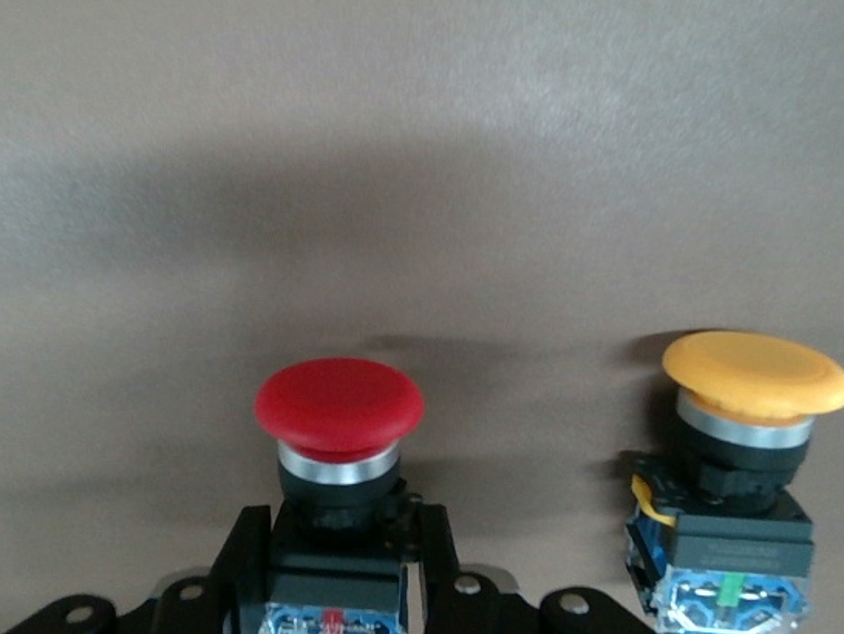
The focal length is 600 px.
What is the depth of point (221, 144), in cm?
15.6
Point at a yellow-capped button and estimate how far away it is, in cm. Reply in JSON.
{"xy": [765, 379], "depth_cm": 13.6}
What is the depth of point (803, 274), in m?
0.151
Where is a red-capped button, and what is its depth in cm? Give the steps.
Position in the image: (339, 410)
Endpoints: (255, 410), (422, 410)
Size in the image = 422 − 255 = 167 px
Physical size ≈ 3.9 cm
Depth = focal length × physical size ÷ size in the image = 600 × 3.9 ÷ 167 = 14.0 cm
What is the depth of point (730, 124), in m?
0.144
